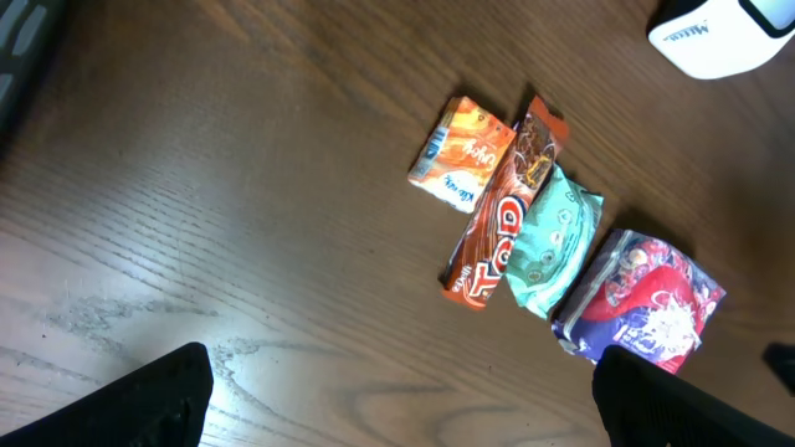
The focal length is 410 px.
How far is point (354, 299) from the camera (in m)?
0.330
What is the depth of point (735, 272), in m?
0.466
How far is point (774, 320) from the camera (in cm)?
51.2
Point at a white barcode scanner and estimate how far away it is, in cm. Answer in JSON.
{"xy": [718, 36], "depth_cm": 31.0}
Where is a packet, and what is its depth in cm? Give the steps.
Location: (478, 260)
Opposite edges: (459, 302), (552, 115)
Size in pixels = sqrt((552 - 459)^2 + (302 - 115)^2) = 209 px
Physical size: about 16.9 cm
Depth = focal length * physical size / size in pixels = 410 * 16.9 / 209 = 33.2 cm
